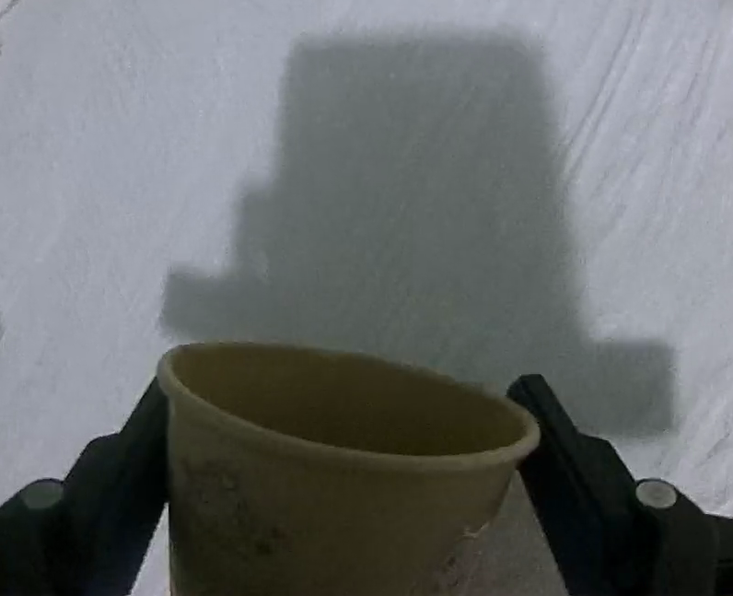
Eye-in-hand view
How far does the camera sit from the brown paper cup @ (329, 574)? Report lengths in cm.
Answer:
7.1 cm
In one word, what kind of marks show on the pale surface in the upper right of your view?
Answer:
Streaks
What distance is the spot at pixel (648, 40) from the camera at? Report lengths in cm.
Answer:
15.7 cm
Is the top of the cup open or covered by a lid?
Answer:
The top of the cup is open, with no lid on it.
which of the spot at pixel (49, 193) and the spot at pixel (124, 467) does the camera see from farther away
Answer:
the spot at pixel (49, 193)
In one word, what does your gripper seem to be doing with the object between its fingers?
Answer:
Holding
